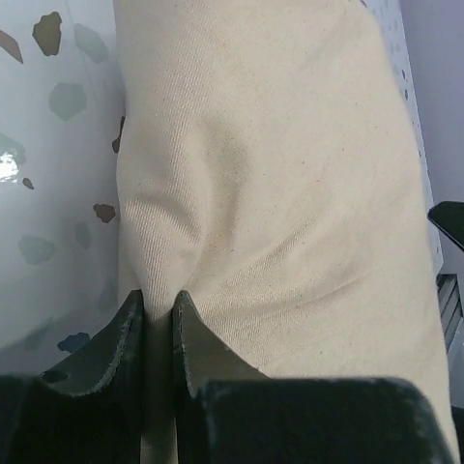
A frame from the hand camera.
Counting only the direction the gripper points, the cloth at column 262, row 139 is ahead of the jaw tips by 4.4 cm.
To line the gripper up with the cloth, it needs to move 3.9 cm to the right.
